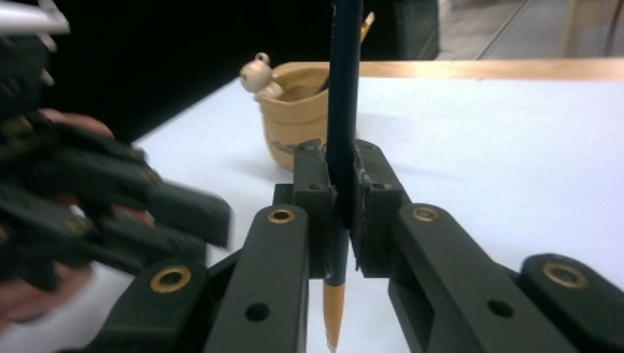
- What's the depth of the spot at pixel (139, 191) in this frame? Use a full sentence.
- Along the camera's viewing axis, the spot at pixel (139, 191) is 15.0 cm out.
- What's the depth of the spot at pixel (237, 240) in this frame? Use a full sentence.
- Along the camera's viewing axis, the spot at pixel (237, 240) is 25.2 cm out.
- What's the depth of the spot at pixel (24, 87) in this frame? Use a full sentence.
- Along the camera's viewing axis, the spot at pixel (24, 87) is 15.9 cm out.
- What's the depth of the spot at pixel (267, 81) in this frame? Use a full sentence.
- Along the camera's viewing axis, the spot at pixel (267, 81) is 25.8 cm out.
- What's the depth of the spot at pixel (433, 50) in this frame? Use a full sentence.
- Along the camera's viewing axis, the spot at pixel (433, 50) is 202.5 cm out.
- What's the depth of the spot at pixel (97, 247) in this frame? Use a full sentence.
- Along the camera's viewing axis, the spot at pixel (97, 247) is 11.8 cm out.
